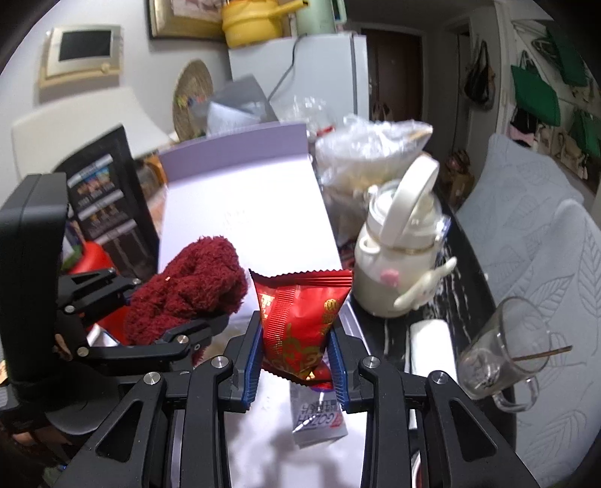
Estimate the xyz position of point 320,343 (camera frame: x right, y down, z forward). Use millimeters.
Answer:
(11, 39, 99)

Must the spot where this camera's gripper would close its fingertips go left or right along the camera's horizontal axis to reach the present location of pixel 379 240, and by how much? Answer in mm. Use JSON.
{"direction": "right", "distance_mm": 80}

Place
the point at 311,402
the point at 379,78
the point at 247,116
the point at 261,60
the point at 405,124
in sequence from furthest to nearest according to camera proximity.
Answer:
the point at 379,78
the point at 261,60
the point at 247,116
the point at 405,124
the point at 311,402

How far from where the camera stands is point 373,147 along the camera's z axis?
277mm

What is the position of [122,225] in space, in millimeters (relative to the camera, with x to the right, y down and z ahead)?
(-249, -45, 264)

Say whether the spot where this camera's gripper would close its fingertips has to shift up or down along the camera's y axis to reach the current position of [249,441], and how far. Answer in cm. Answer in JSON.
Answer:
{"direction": "down", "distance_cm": 15.7}

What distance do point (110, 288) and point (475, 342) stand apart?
1.086ft

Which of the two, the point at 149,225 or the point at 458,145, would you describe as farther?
the point at 458,145

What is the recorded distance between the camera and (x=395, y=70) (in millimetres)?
2305

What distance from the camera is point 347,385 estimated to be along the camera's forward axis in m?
0.07

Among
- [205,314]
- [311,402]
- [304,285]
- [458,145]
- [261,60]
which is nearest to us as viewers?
[304,285]

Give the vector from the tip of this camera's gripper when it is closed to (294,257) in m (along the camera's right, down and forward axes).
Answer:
(-0.003, -0.035, 0.132)

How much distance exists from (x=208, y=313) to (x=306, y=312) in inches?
3.10

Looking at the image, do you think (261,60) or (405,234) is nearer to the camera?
(405,234)

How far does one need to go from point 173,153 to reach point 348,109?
68.4 cm

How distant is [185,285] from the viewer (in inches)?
5.33

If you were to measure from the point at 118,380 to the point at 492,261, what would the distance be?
74.1 cm

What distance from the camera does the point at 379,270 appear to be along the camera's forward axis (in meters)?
0.23

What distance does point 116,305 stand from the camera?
0.432ft

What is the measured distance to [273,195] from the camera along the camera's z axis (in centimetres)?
29.5

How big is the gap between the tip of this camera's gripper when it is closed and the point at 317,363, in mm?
31

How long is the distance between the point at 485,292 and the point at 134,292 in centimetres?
45.5

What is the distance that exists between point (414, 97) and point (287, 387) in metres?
3.82

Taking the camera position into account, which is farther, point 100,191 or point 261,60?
point 261,60

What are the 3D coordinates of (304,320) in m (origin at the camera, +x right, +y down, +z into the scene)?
(0.004, 0.028, 0.098)

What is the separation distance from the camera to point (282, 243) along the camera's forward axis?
268mm

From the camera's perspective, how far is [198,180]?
12.25 inches
